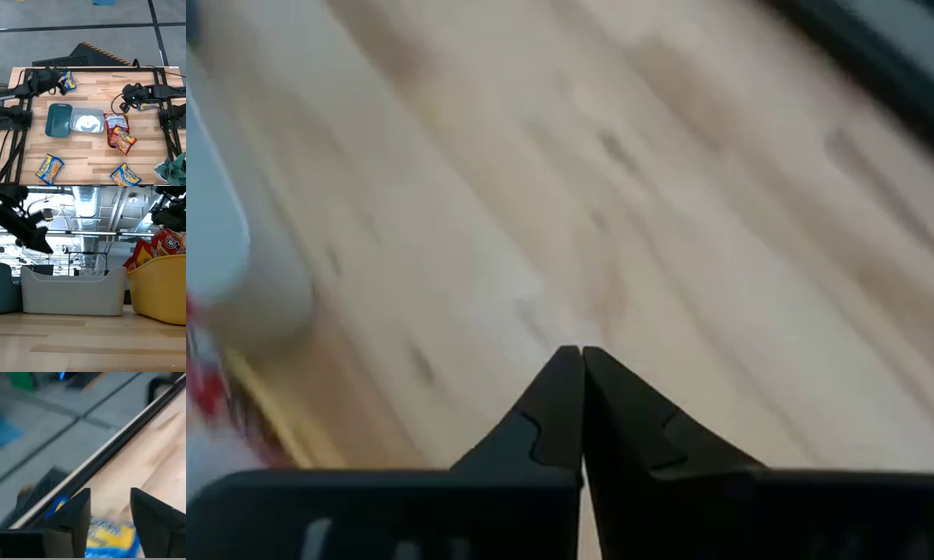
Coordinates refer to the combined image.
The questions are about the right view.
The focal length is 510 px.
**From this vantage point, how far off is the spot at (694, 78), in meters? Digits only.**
0.308

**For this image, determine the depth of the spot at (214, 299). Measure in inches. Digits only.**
6.5

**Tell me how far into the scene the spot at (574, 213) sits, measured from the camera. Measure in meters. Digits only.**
0.274

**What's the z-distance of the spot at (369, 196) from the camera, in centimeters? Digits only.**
27.2

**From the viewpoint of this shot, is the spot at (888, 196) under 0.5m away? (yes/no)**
Yes

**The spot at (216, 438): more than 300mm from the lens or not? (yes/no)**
No

